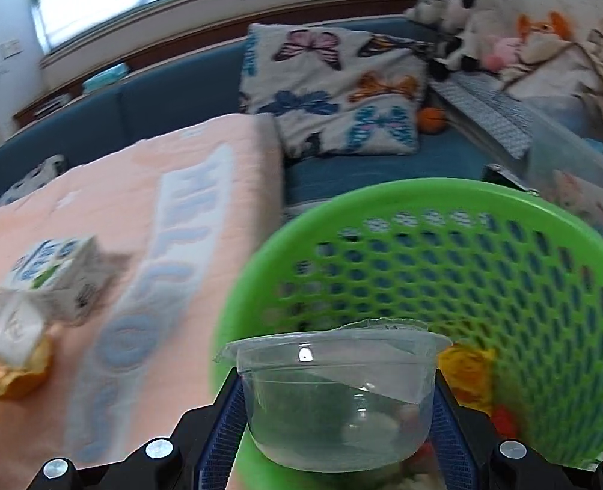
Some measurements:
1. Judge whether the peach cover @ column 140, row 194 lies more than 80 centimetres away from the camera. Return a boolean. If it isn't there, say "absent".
False
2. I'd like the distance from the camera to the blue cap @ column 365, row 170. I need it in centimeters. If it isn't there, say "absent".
absent
